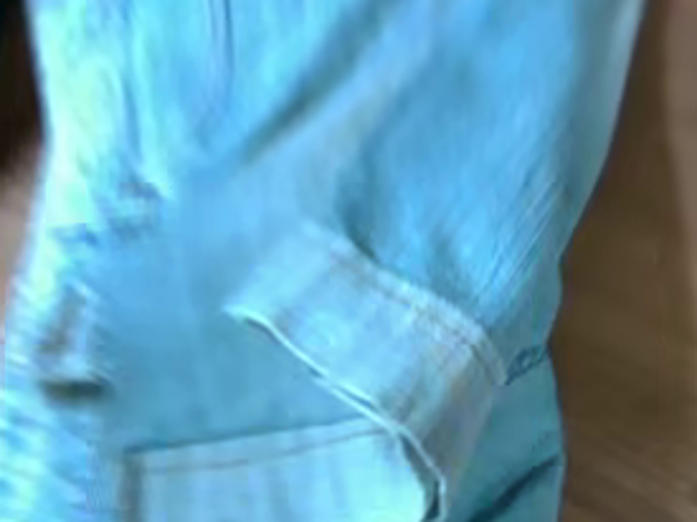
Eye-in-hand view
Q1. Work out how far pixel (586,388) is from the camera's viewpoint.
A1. The distance between the lens and pixel (586,388) is 27.1 cm.

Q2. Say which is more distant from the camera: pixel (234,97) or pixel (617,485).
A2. Between pixel (234,97) and pixel (617,485), the one lying at greater depth is pixel (234,97).

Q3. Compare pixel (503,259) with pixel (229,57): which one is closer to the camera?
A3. Looking at pixel (503,259) and pixel (229,57), the camera sits closer to pixel (503,259).

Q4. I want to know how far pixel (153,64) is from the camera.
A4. Relative to the camera, pixel (153,64) sits at a depth of 32.9 cm.

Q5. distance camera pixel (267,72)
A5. Pixel (267,72) is at a depth of 31.1 cm.

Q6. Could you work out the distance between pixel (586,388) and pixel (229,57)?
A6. The real-world distance between pixel (586,388) and pixel (229,57) is approximately 17.9 cm.

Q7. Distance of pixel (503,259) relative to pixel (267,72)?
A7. A string stretched from pixel (267,72) to pixel (503,259) would measure 11.8 cm.

